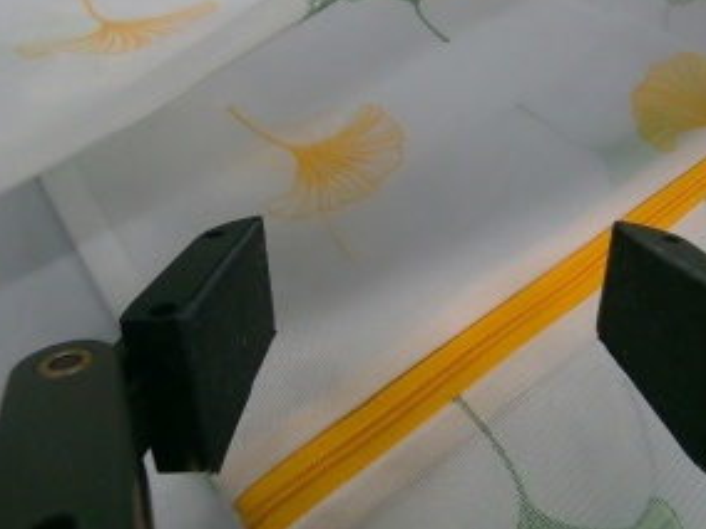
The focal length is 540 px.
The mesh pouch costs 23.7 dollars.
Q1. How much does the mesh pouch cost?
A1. 23.7 dollars

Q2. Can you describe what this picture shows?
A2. Two dark gripper jaws are held over a thin white fabric item with a leaf pattern and a yellow-orange zipper.

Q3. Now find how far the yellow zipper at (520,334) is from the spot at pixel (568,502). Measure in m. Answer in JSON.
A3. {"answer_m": 0.04}

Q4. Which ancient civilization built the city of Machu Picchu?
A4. The Inca built Machu Picchu in the 15th century.

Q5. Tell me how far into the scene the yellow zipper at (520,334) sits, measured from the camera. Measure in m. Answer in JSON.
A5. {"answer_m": 0.14}

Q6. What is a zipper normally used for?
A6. It is used to open and close things such as bags, pouches and clothes.

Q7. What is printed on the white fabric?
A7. Yellow and green leaves

